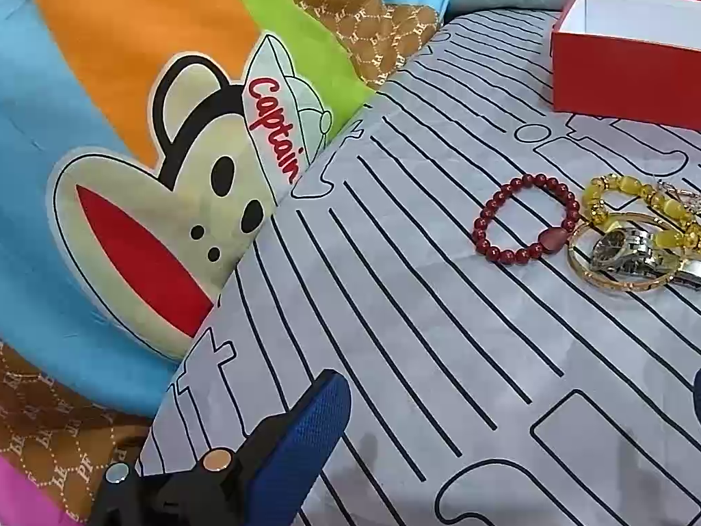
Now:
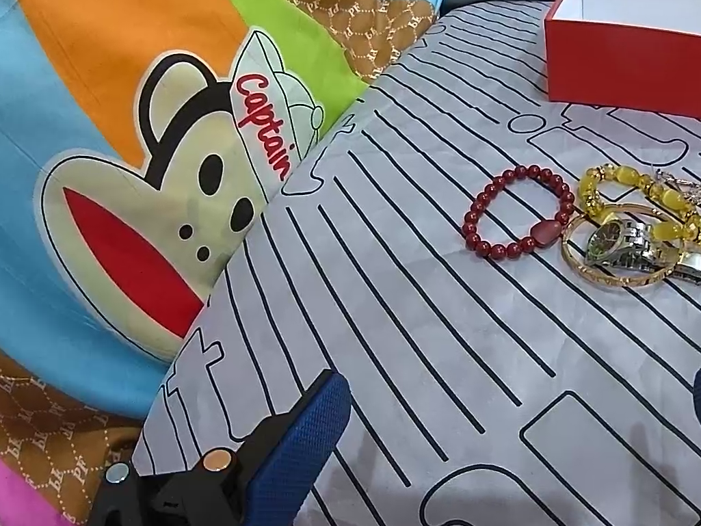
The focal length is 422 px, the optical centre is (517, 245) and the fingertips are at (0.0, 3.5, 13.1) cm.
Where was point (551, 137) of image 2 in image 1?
[556, 146]
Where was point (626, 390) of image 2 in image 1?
[631, 389]
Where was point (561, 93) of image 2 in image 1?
[566, 103]
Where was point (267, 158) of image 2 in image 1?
[277, 161]
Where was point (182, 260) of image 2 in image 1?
[193, 260]
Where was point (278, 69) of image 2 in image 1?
[288, 73]
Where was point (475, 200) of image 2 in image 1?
[484, 207]
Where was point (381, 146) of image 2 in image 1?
[391, 152]
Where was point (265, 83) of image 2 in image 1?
[275, 87]
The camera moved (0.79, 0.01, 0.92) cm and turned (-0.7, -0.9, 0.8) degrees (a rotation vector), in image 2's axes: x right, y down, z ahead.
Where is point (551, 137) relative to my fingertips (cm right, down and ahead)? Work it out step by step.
Same point in image 1: (556, 146)
Lens distortion: too large to triangulate
Depth by eye ≈ 26.9 cm
Right of the camera ≈ 2.2 cm
Down from the camera ≈ -7.1 cm
From the fingertips = (right, down, depth) - fingertips = (2.2, -7.1, 26.9) - (0.0, 3.5, 13.1) = (2.2, -10.6, 13.8) cm
Would the fingertips close on that exact spot? no
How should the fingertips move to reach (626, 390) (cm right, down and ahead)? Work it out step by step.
Same point in image 1: (631, 389)
Lens distortion: small
Corrected for the turn = (631, 389) rotated by (0.7, 0.9, -0.8) degrees = (640, 382)
Parallax in x = 640 - 626 = 14 px
Pixels from centre = 640 - 517 = 123 px
Depth = (focal length * move right - pixels from centre * move ahead) / parallax = (422 * 0.79 - 123 * 0.92) / 14 = (333.38 - 113.16) / 14 = 220.22 / 14 = 15.7 cm
Right of the camera ≈ 4.3 cm
Down from the camera ≈ 5.8 cm
From the fingertips = (right, down, depth) - fingertips = (4.3, 5.8, 15.7) - (0.0, 3.5, 13.1) = (4.3, 2.3, 2.6) cm
Would the fingertips close on that exact spot? no
